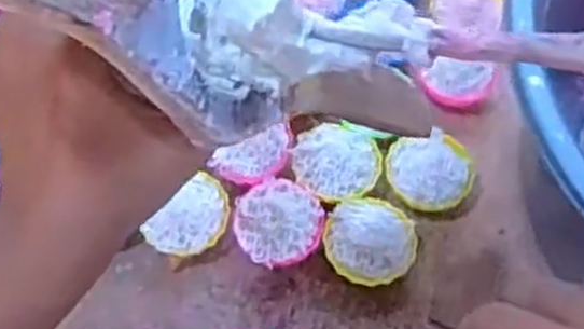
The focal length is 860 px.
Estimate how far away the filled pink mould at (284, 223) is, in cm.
60.2
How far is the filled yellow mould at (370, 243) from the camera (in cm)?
59.7
